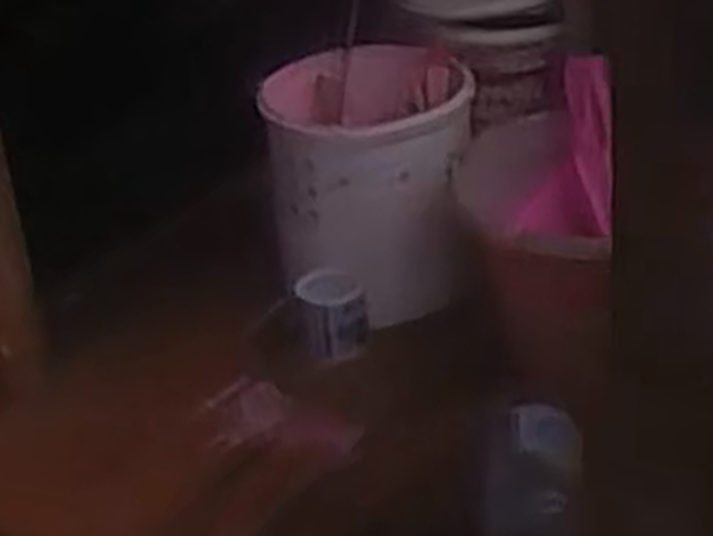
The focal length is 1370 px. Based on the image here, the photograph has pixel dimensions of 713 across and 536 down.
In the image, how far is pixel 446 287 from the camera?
1.115 metres

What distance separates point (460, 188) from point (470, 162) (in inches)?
0.87

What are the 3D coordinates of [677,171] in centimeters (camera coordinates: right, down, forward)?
(22.9, -6.9, 97.1)

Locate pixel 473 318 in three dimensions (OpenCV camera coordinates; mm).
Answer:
(94, 40, 1100)

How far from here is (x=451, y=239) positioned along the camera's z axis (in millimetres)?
1092

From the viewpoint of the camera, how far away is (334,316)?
1.113m

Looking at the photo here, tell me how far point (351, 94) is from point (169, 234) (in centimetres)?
28.1

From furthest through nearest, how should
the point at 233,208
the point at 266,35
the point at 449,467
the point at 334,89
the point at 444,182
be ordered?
1. the point at 266,35
2. the point at 233,208
3. the point at 334,89
4. the point at 444,182
5. the point at 449,467

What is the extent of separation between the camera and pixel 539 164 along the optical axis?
1.072 metres

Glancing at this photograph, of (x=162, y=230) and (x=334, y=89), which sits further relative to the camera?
(x=162, y=230)

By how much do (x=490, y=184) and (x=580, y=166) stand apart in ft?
0.241

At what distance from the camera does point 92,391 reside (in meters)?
1.122

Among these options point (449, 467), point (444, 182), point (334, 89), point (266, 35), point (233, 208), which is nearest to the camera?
point (449, 467)

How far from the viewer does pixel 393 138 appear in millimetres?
1083

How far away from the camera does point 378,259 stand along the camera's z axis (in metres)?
1.133

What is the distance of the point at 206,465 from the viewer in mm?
1041

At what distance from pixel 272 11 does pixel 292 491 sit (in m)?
0.965

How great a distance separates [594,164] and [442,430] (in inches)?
9.55

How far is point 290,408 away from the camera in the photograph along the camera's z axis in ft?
3.503

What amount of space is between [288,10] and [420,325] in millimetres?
782

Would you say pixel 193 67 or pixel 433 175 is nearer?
pixel 433 175

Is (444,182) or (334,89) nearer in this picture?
(444,182)

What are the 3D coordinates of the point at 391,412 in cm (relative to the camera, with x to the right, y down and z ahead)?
(2.7, 11.0, 105.9)
